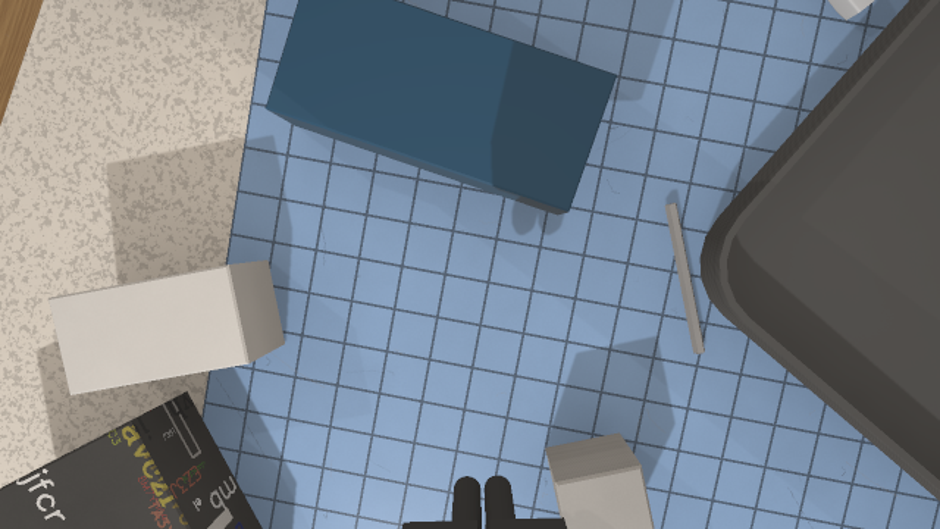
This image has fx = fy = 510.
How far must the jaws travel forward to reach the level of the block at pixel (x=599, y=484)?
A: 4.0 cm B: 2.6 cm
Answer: B
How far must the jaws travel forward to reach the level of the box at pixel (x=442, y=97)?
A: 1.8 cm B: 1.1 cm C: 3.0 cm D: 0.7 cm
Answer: C
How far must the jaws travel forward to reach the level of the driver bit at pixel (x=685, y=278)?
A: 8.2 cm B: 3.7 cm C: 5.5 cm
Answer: C
